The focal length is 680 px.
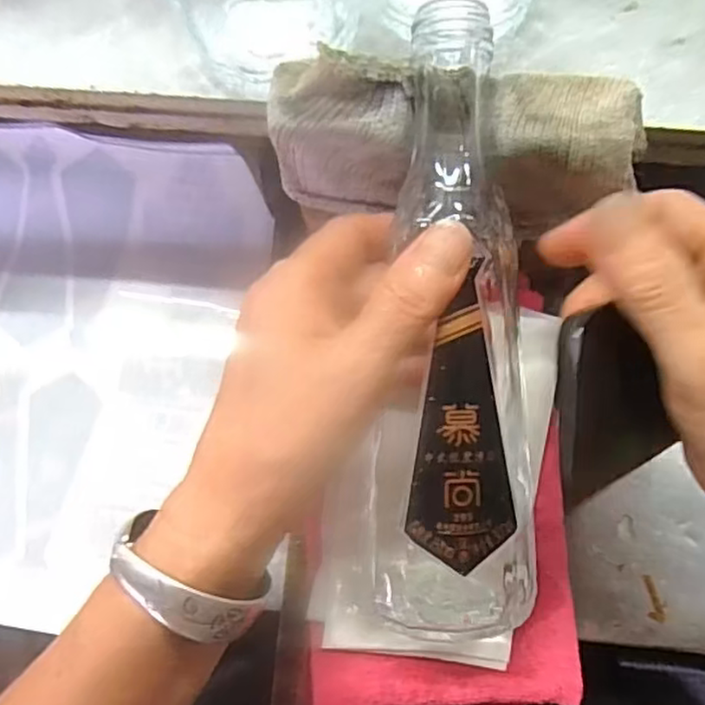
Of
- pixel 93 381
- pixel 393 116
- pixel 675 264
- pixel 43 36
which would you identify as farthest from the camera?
pixel 93 381

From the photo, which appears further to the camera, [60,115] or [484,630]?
[60,115]

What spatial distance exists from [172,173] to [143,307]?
0.237 ft

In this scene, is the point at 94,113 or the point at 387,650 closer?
the point at 387,650

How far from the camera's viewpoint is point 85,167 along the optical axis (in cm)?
39.5

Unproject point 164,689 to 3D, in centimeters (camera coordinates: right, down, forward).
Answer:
(-6.4, 11.6, 22.5)

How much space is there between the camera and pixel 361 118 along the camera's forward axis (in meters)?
0.240

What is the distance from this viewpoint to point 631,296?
196mm

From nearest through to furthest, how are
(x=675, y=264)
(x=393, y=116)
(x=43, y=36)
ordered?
(x=675, y=264) < (x=393, y=116) < (x=43, y=36)

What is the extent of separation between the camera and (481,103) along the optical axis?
240 millimetres

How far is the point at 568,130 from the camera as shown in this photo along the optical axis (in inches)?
9.08

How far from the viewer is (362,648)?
26.5 cm

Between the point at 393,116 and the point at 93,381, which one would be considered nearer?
the point at 393,116

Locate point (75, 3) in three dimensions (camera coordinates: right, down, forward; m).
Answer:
(-0.109, -0.136, 0.303)

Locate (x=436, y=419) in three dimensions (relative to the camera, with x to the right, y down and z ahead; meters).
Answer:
(0.028, 0.023, 0.222)

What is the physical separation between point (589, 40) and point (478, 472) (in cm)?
16.9

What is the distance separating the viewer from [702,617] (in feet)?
1.016

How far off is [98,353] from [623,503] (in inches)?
11.32

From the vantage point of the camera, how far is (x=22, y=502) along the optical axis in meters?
0.364

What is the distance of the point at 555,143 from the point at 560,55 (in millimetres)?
56

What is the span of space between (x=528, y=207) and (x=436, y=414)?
0.080m

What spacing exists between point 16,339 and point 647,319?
0.332 metres

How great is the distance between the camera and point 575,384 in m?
0.246
